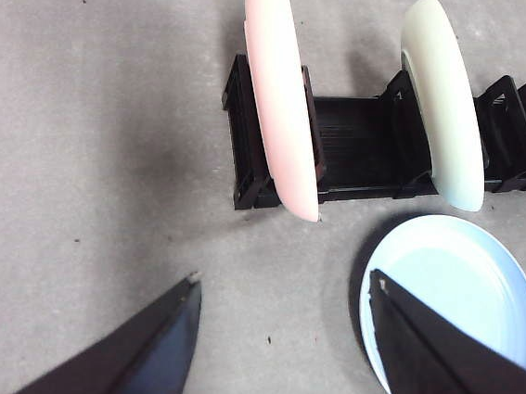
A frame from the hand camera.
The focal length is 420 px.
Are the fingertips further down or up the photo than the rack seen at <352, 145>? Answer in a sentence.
In the photo, the fingertips appear further down.
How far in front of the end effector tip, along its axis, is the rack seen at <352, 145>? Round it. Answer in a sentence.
Looking down the gripper's axis, the fingertips are behind the rack seen at <352, 145> by 0.33 m.
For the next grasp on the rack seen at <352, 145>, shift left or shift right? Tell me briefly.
The rack seen at <352, 145> lies to the gripper's right.
